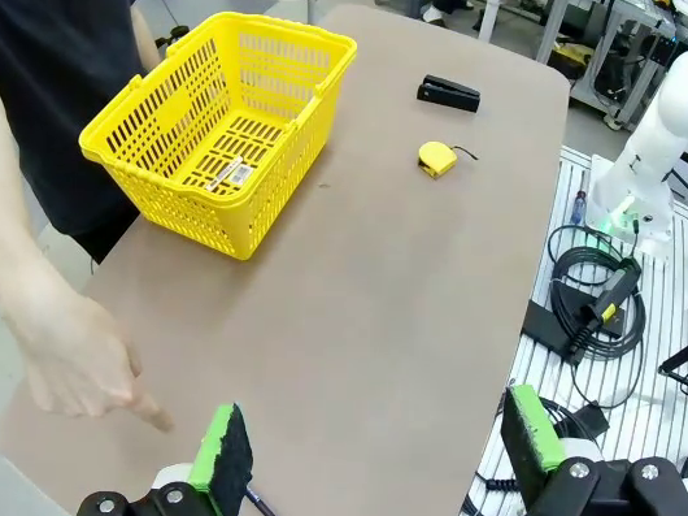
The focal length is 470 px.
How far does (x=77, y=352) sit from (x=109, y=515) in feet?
0.932

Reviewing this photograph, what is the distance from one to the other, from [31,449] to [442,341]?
1.903 feet

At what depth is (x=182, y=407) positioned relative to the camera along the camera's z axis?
1.785 feet

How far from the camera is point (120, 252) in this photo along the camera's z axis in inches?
25.81

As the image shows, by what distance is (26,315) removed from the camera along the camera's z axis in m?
0.301

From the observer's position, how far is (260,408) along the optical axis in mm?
552

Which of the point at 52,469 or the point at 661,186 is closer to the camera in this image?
the point at 52,469

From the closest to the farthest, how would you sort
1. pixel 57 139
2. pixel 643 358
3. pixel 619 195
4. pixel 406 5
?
1. pixel 57 139
2. pixel 643 358
3. pixel 619 195
4. pixel 406 5

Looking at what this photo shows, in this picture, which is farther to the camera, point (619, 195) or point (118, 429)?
point (619, 195)

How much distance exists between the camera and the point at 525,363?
2.495 ft

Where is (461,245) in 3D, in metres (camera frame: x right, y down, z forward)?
(0.178, -0.020, 0.697)

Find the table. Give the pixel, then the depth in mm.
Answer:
(386, 281), 657 mm

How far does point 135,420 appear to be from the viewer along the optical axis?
52.9 centimetres

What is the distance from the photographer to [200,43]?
0.662 meters

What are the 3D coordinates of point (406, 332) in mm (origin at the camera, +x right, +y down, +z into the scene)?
(84, 99, 618)

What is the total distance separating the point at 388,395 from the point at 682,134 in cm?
70.2

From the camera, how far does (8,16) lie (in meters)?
0.420

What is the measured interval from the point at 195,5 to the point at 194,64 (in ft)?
6.342
